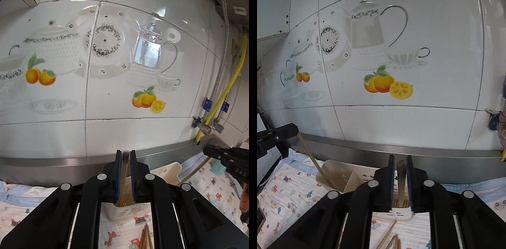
Query: Point (x=432, y=116) or point (x=431, y=62): which one is nearer the camera?
Result: point (x=431, y=62)
Query: Give me the depth of the raised ledge at (x=441, y=151). Measure in cm.
Result: roughly 28.0 cm
Query: I'd like the distance from the camera to point (x=378, y=100). Measure in cm.
Result: roughly 27.1 cm
Query: I'm trying to tell which is farther from the camera, point (x=472, y=164) or point (x=492, y=74).
Result: point (x=472, y=164)
Query: Taking depth into account, what's the distance between point (x=492, y=74) and the raised ledge at (x=441, y=151), in cm?
Result: roughly 20.8 cm
Query: Which is closest to the camera between point (x=332, y=105) and point (x=474, y=119)?
Result: point (x=474, y=119)
